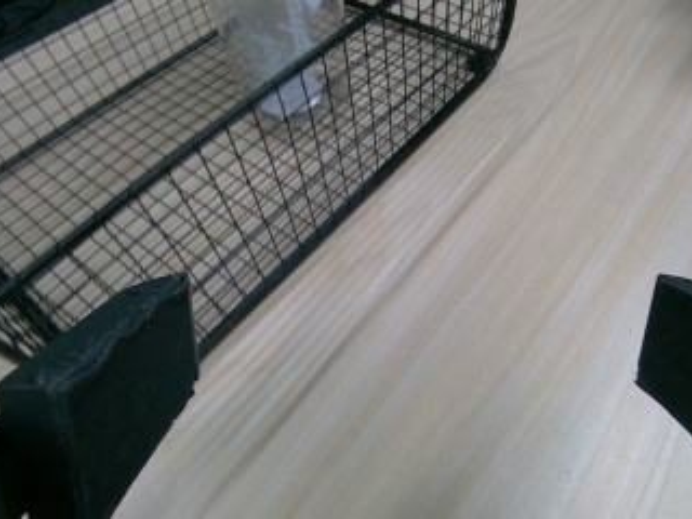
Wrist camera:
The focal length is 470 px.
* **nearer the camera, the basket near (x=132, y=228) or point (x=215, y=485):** point (x=215, y=485)
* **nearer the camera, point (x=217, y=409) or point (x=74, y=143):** point (x=217, y=409)
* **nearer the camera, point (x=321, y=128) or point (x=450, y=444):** point (x=450, y=444)
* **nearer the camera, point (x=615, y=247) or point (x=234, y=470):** point (x=234, y=470)
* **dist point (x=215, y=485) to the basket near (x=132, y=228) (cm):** 15.7
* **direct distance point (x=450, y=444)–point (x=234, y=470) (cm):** 9.3
